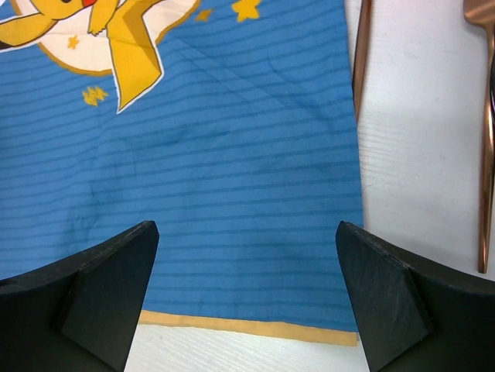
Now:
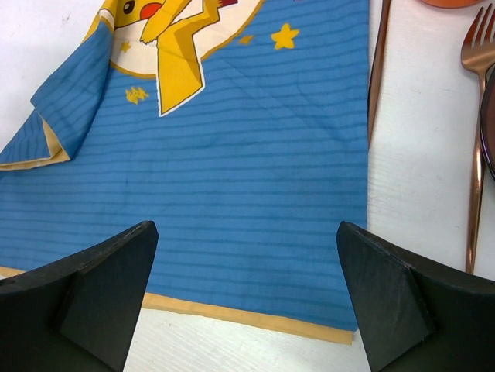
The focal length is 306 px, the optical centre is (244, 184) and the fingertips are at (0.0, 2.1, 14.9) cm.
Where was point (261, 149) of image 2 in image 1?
[235, 138]
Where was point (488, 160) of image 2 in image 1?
out of view
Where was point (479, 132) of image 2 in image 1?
[490, 102]
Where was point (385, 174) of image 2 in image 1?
[380, 156]
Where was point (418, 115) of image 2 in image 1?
[414, 84]
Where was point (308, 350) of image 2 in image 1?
[309, 356]
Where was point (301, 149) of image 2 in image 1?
[280, 134]
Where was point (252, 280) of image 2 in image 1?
[243, 287]
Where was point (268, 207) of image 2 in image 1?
[252, 204]
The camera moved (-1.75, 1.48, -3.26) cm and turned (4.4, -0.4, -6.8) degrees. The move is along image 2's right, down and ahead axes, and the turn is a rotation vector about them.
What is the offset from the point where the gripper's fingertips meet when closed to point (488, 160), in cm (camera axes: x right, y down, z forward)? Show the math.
Match in image 1: out of view, so can't triangulate
Depth: about 21.6 cm
Right of the camera: about 17.5 cm
Down from the camera: about -1.7 cm
Offset = (right, down, depth) - fingertips = (17.5, -1.7, 21.6) - (0.0, 2.1, 14.9) = (17.5, -3.8, 6.7) cm
Between the fingers? no
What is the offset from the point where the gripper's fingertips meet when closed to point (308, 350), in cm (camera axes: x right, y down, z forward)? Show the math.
Match in image 1: (309, 356)
Lens distortion: small
Corrected for the turn = (309, 356) rotated by (-4.4, 0.4, 6.8) degrees = (291, 396)
Disparity in y = 396 - 350 = 46 px
Pixels from centre = 396 - 184 = 212 px
Depth = (focal length * move down - pixels from centre * move ahead) / disparity = (306 * 1.48 - 212 * (-3.26)) / 46 = (452.88 - (-691.12)) / 46 = 1144 / 46 = 24.9 cm
Right of the camera = (x - centre x) * depth / focal length = (308 - 244) * 24.9 / 306 = 5.2 cm
Down from the camera = (y - centre y) * depth / focal length = (350 - 184) * 24.9 / 306 = 13.5 cm
Offset = (right, down, depth) - fingertips = (5.2, 13.5, 24.9) - (0.0, 2.1, 14.9) = (5.2, 11.4, 10.0) cm
Between the fingers? no
